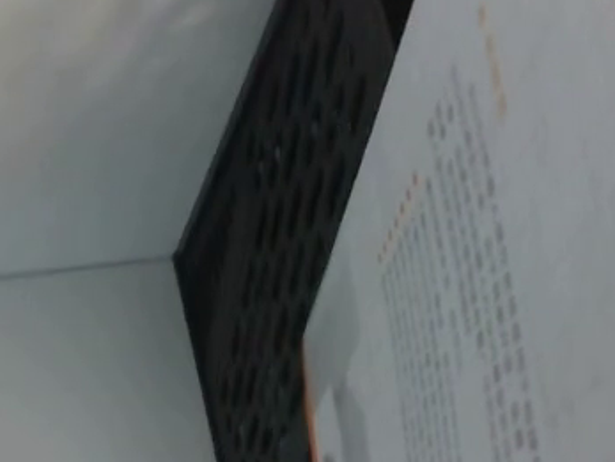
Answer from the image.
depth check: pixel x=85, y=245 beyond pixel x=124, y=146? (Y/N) Y
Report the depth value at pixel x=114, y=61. About 385 millimetres
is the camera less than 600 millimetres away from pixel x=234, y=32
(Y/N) Y
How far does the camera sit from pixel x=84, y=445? About 520 millimetres
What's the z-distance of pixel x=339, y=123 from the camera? About 331 millimetres
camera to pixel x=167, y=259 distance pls About 564 millimetres
